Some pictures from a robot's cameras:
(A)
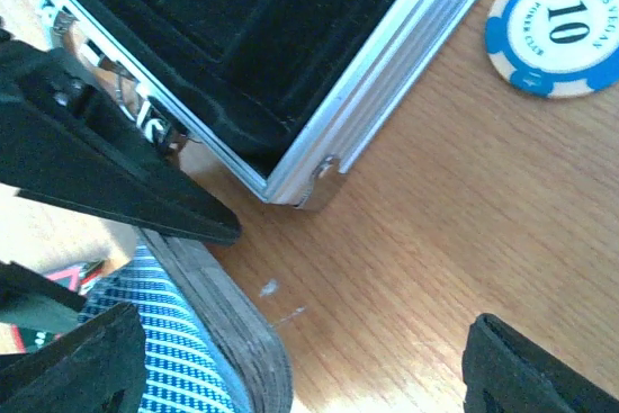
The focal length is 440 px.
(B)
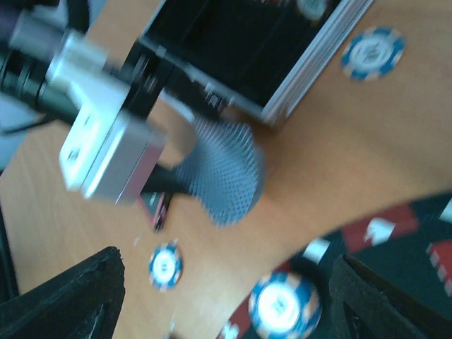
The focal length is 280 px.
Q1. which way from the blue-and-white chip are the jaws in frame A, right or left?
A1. left

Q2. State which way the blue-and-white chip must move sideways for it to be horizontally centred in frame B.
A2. left

